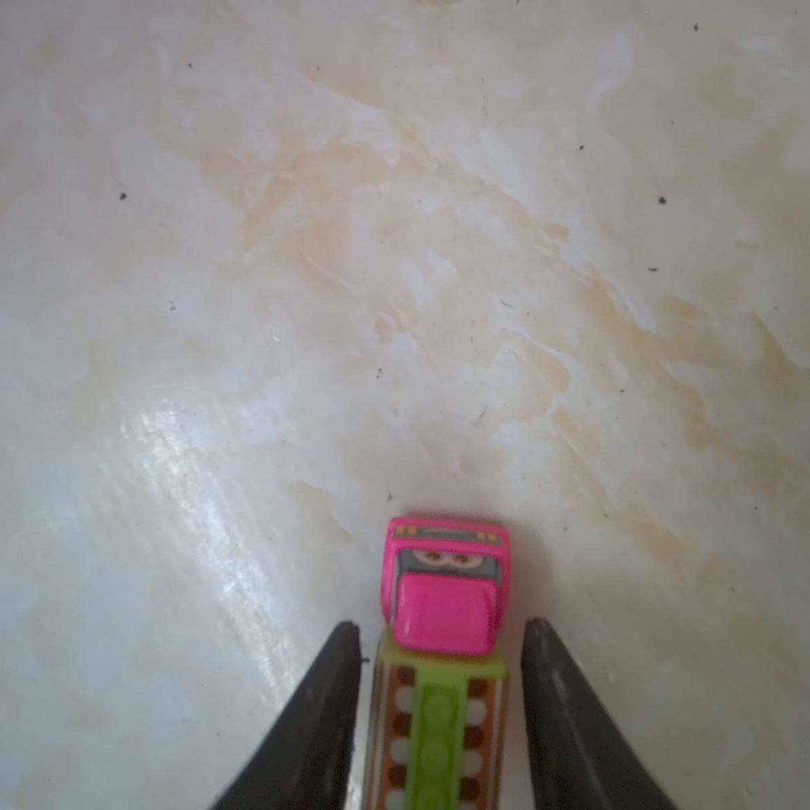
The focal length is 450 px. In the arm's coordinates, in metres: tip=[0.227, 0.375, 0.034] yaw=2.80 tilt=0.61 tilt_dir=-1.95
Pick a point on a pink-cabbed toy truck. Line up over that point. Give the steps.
Pink-cabbed toy truck: pixel (441, 603)
Spot straight below the gripper: (439, 648)
Gap right in the picture ≈ 0.000 m
Gap up in the picture ≈ 0.011 m
Picture right, in the arm's axes = (cos(yaw), sin(yaw)) = (cos(2.80), sin(2.80)) = (-0.942, 0.335)
Picture up, in the arm's axes = (-sin(yaw), cos(yaw)) = (-0.335, -0.942)
Move = gap right × picture right + gap up × picture up = 0.000 × (-0.942, 0.335) + 0.011 × (-0.335, -0.942) = (-0.004, -0.010) m
New position = tip + move = (0.227, 0.375) + (-0.004, -0.010) = (0.223, 0.365) m
Length of the move = √((-0.004)² + (-0.010)²) = 0.011 m
Already lined up (within 0.02 m)? 0.011 < 0.02, so yes
